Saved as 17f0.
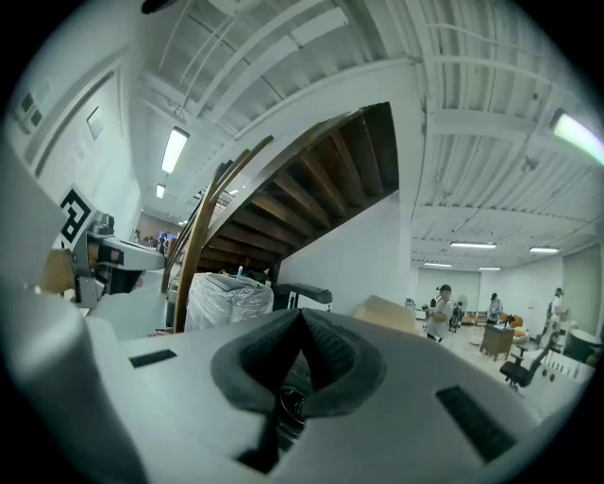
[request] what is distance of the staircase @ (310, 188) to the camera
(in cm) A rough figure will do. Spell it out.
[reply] one hundred thirty-five centimetres
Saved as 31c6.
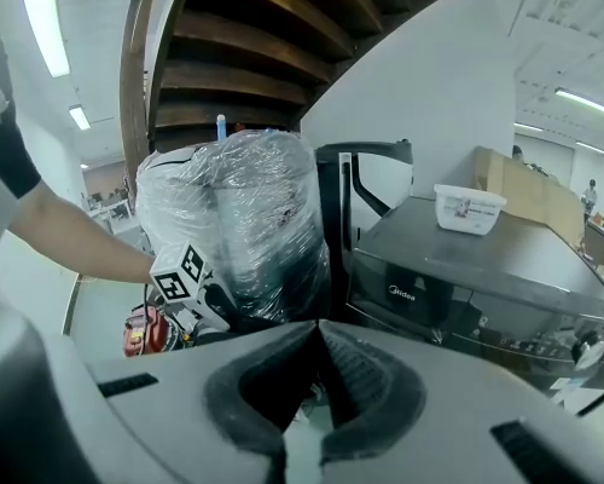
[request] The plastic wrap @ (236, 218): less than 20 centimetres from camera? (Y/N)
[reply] N
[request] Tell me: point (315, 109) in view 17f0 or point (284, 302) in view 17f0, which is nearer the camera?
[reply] point (315, 109) in view 17f0
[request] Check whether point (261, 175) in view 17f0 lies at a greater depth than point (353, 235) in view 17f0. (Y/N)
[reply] N
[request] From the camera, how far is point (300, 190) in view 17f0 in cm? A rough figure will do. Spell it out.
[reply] one hundred thirty-two centimetres
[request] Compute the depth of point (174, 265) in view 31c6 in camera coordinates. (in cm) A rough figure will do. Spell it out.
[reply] twenty-five centimetres
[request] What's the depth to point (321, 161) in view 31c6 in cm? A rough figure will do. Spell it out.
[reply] ninety-nine centimetres
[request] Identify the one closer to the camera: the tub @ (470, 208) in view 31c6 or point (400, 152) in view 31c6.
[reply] the tub @ (470, 208) in view 31c6
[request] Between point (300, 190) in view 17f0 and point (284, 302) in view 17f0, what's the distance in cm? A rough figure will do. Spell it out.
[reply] one hundred twenty centimetres
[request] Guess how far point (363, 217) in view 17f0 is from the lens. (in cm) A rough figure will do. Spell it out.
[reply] one hundred seventy-seven centimetres
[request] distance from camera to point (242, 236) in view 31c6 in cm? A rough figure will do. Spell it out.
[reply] forty-three centimetres
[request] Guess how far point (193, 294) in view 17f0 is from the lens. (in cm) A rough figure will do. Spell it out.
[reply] ninety-five centimetres
